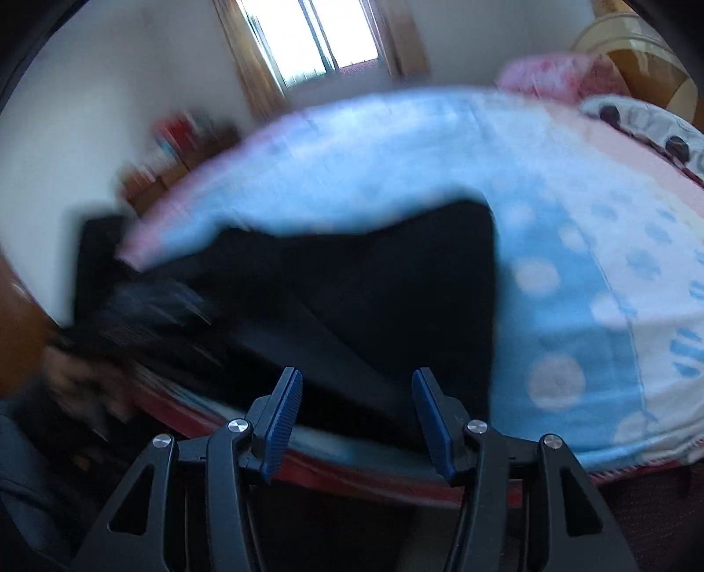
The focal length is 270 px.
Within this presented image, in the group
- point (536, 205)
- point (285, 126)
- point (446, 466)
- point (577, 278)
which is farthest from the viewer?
point (285, 126)

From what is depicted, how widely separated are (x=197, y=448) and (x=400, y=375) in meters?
0.106

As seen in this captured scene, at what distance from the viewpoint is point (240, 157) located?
818 millimetres

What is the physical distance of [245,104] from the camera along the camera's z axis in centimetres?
192.2

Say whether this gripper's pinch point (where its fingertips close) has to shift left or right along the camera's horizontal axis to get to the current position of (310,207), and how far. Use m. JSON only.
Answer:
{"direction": "left", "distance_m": 0.058}

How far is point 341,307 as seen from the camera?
0.190 m

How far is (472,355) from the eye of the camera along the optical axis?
0.131 meters

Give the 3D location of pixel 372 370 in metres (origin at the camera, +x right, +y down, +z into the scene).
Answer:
(0.011, 0.038, 0.150)

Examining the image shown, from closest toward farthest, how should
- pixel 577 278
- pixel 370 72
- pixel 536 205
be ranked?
1. pixel 577 278
2. pixel 536 205
3. pixel 370 72

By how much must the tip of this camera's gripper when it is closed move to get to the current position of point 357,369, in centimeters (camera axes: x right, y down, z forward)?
(0.1, 0.2, 2.3)

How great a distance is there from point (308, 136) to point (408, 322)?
80.4cm

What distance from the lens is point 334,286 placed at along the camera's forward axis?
20.7 centimetres

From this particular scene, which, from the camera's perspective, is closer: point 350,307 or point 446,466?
point 446,466

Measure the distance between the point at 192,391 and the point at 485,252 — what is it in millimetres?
258

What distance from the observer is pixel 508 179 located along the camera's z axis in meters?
0.240

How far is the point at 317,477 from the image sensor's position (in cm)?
13.4

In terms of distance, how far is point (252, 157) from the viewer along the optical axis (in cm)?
75.5

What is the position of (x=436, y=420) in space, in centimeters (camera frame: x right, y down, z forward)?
(2.6, 3.8, 7.8)

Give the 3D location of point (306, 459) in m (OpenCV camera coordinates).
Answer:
(-0.027, 0.090, 0.135)

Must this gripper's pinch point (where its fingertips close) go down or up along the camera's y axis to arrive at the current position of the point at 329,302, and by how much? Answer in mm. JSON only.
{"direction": "up", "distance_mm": 36}

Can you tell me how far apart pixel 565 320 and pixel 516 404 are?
5.6 cm

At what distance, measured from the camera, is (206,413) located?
0.183 m

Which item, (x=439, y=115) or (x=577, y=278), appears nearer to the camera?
(x=577, y=278)

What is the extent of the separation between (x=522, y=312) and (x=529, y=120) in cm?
60.8

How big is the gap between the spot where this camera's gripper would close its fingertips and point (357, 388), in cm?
1.7

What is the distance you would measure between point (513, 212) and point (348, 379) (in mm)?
189

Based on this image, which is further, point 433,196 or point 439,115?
point 439,115
